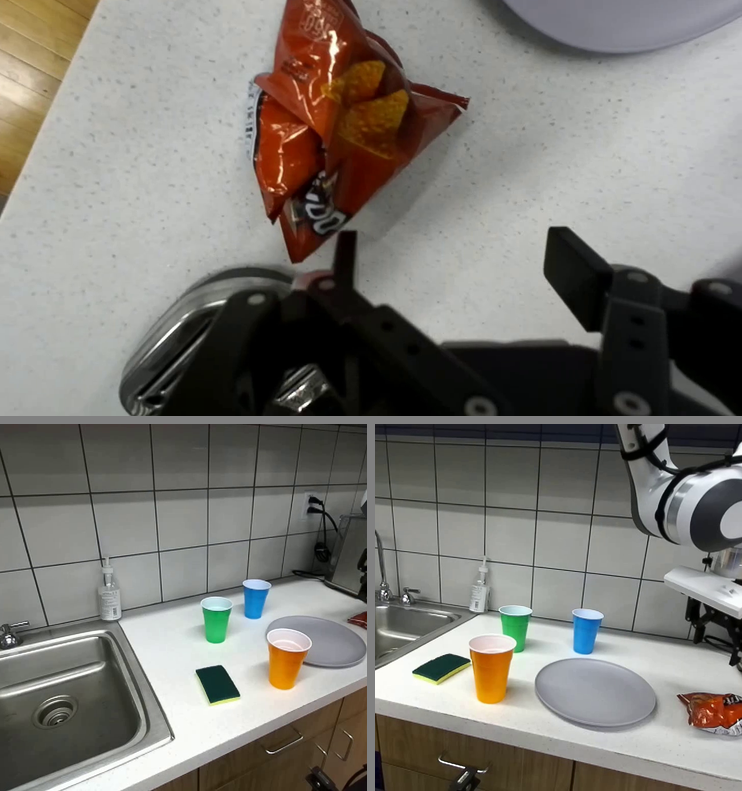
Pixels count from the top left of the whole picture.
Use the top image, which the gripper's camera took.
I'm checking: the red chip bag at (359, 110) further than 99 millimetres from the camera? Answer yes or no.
Yes.
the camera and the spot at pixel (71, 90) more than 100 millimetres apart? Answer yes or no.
Yes.
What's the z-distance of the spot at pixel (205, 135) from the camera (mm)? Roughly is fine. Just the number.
266
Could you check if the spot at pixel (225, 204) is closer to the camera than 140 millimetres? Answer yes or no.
No.
